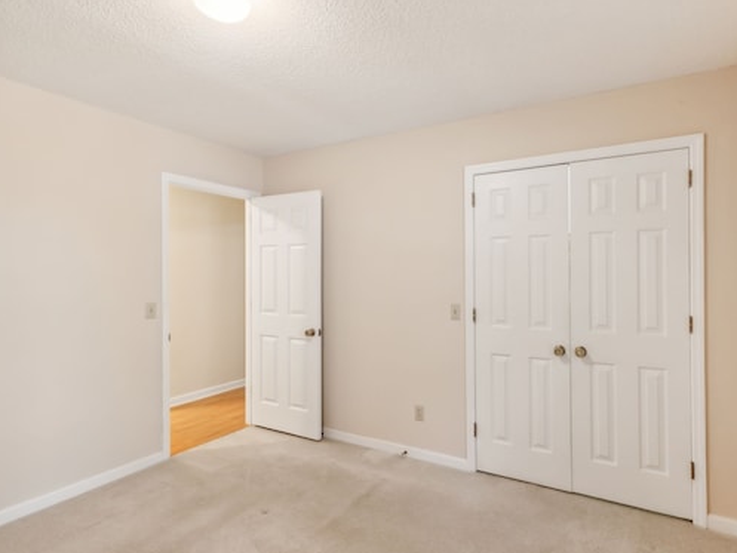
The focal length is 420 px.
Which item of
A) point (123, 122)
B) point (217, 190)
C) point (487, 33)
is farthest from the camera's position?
point (217, 190)

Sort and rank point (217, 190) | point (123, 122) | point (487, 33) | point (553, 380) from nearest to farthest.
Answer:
point (487, 33) → point (553, 380) → point (123, 122) → point (217, 190)

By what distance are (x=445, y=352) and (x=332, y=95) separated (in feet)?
6.15

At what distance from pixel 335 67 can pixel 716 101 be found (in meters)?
2.05

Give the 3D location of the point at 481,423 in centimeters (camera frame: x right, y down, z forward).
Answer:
(80, 103, 283)

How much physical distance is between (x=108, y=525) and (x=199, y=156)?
2600 millimetres

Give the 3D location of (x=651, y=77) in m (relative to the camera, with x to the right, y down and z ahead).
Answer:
(1.59, -1.11, 2.23)

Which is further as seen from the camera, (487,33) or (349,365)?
(349,365)

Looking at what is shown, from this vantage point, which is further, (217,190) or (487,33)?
(217,190)

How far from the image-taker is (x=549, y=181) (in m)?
2.57

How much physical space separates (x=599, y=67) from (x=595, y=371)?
1.72m

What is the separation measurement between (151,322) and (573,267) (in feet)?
9.73

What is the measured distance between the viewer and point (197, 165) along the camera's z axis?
355cm

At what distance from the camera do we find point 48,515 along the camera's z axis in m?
2.56

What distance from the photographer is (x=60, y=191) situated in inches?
110

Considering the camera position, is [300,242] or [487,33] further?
[300,242]

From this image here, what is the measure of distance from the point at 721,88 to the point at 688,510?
7.53 feet

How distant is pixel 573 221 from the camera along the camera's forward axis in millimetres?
2475

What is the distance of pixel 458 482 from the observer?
271cm

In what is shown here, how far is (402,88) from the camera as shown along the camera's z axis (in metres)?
2.50

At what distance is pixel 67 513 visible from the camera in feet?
8.43

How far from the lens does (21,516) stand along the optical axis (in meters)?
2.55

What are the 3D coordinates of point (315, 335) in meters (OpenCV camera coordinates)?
(-0.43, 0.50, 3.53)
